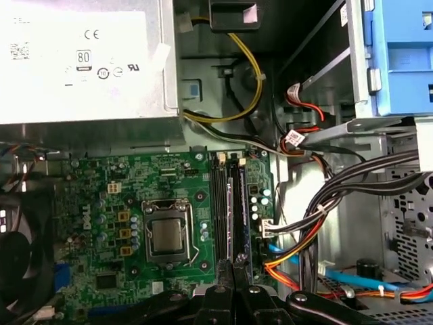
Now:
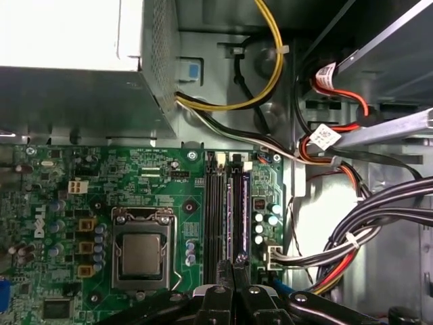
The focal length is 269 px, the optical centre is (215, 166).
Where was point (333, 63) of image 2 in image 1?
[298, 83]
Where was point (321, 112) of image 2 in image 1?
[296, 114]
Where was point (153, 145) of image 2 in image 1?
[168, 150]
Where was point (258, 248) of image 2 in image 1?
[254, 223]
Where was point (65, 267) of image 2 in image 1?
[109, 250]
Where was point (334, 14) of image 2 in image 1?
[299, 42]
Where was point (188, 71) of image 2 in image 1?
[190, 90]
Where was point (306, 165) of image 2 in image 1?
[287, 157]
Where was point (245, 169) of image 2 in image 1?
[240, 164]
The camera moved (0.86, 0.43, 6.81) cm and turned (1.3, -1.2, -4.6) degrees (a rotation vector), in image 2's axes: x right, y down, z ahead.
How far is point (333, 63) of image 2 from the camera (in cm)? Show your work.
In image 1: (298, 83)
Lens distortion: small
Corrected for the turn = (298, 83) rotated by (-1.3, 1.2, 4.6) degrees = (310, 96)
Parallax in y = 96 - 63 = 33 px
Pixels from centre = 96 - 166 = -70 px
Depth = (focal length · move down - pixels from centre · move ahead) / parallax = (269 · 0.43 - (-70) · 6.81) / 33 = (115.67 - (-476.7)) / 33 = 592.37 / 33 = 18.0 cm
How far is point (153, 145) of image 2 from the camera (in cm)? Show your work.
In image 1: (168, 150)
Lens distortion: small
Corrected for the turn = (168, 150) rotated by (-1.3, 1.2, 4.6) degrees = (175, 153)
Parallax in x = 175 - 153 = 22 px
Pixels from centre = 175 - 215 = -40 px
Depth = (focal length · move right - pixels from centre · move ahead) / parallax = (269 · 0.86 - (-40) · 6.81) / 22 = (231.34 - (-272.4)) / 22 = 503.74 / 22 = 22.9 cm
